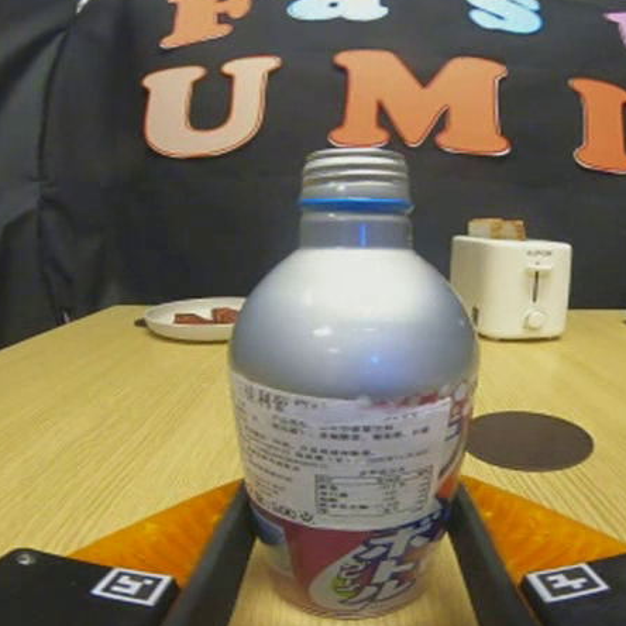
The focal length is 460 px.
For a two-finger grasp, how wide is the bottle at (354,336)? 5.8 cm or so.
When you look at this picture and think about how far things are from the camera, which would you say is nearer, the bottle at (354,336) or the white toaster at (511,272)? It looks like the bottle is nearer.
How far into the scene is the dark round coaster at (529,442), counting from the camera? The dark round coaster at (529,442) sits about 25.5 cm away.
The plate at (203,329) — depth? Close to 49.6 cm.
